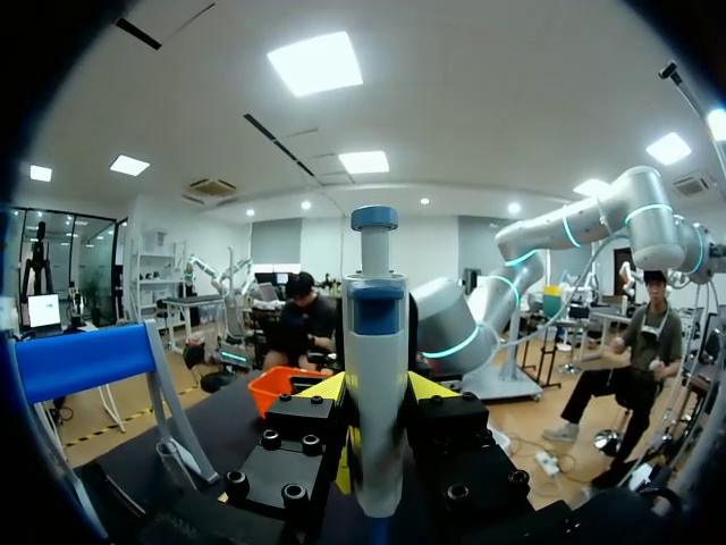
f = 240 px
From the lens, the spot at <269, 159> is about 2.67 m away.
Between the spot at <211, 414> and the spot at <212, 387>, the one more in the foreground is the spot at <211, 414>.
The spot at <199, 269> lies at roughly 4.26 m from the camera.
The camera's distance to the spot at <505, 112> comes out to 1.59 m.
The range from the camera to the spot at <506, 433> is 1.32 m.
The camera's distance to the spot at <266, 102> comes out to 1.53 m.
